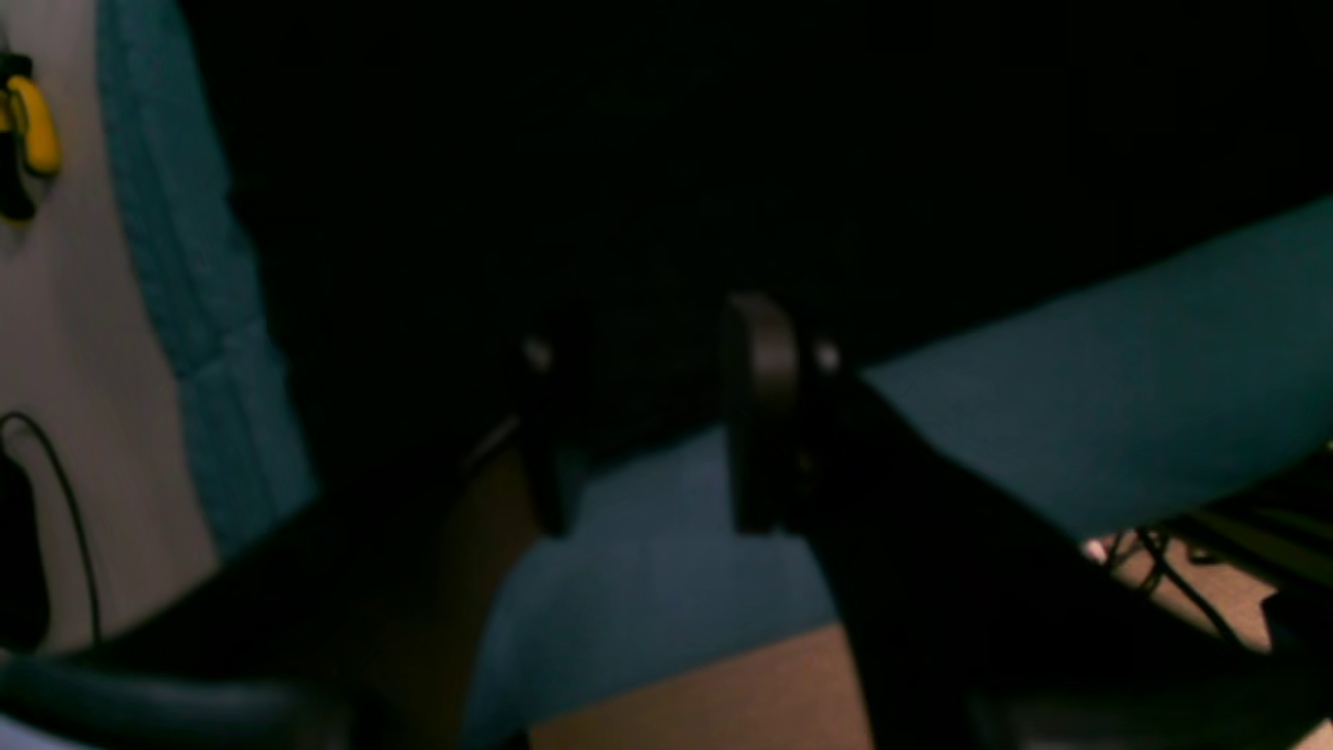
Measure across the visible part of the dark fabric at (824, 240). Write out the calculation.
Actual span ~ 31.5 cm
Endpoints: (254, 240), (1203, 240)
Span in pixels = 1203 - 254 = 949 px
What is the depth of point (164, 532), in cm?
24.6
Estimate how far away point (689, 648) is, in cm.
17.7
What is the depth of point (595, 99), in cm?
18.6
